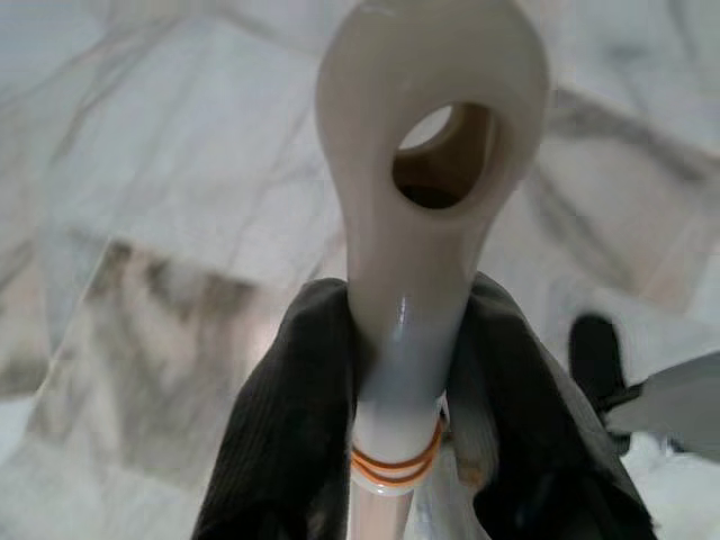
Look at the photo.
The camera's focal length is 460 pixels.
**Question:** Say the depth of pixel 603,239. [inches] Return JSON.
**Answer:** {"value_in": 25.8}

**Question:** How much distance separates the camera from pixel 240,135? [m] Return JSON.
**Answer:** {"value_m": 0.691}

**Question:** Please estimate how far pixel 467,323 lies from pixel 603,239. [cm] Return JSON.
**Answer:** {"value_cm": 66.1}

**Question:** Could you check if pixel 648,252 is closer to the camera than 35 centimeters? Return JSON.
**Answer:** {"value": false}

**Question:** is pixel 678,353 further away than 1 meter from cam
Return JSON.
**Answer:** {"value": false}

